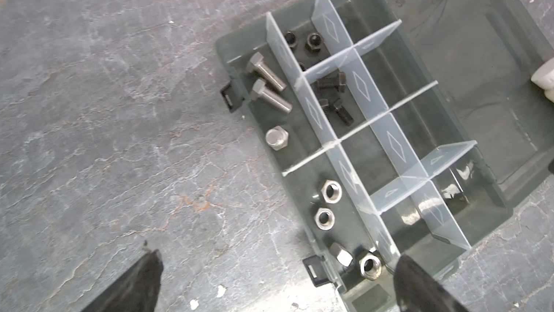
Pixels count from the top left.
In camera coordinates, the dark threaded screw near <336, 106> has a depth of 28.9 cm.
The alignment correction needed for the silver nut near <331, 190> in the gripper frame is 6.5 cm right and 10.2 cm down.
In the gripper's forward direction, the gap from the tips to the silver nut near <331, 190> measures 16.0 cm.
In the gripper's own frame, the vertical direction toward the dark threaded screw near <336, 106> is down.
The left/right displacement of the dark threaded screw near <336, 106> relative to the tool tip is 7.2 cm right.
